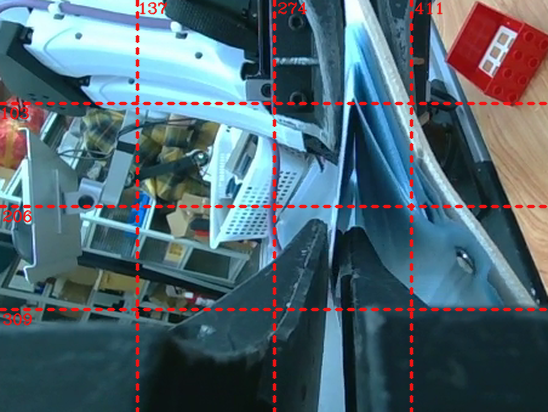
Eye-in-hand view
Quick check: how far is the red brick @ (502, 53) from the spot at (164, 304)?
The distance is about 4944 millimetres.
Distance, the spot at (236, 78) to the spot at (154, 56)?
Close to 62 millimetres.
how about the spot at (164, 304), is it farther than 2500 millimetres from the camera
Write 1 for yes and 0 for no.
1
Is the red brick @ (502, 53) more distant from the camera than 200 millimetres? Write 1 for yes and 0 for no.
1
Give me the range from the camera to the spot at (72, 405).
Maybe 33 millimetres.
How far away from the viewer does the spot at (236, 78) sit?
Its depth is about 374 millimetres.
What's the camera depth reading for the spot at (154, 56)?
384 millimetres or so.
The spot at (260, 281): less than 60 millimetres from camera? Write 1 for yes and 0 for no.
0
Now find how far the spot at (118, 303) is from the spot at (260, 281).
Straight line: 5119 millimetres.
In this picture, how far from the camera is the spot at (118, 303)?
Roughly 4966 millimetres from the viewpoint.
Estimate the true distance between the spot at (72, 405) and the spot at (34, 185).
approx 750 millimetres
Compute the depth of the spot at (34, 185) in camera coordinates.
About 723 millimetres from the camera.
